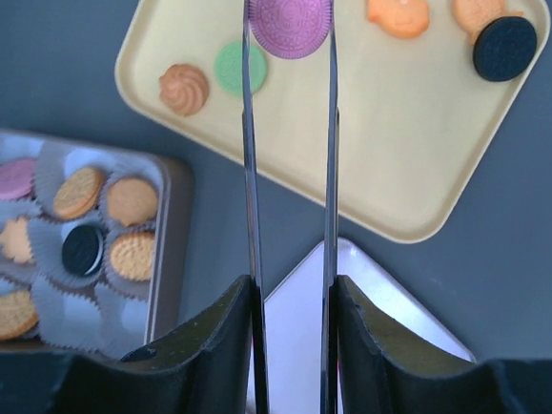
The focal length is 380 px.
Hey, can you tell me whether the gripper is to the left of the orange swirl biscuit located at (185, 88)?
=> No
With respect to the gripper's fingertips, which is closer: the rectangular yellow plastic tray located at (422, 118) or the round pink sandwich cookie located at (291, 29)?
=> round pink sandwich cookie
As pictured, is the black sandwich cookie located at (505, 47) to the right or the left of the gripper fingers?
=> right
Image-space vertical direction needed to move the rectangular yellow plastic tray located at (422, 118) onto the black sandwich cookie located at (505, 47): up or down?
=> up
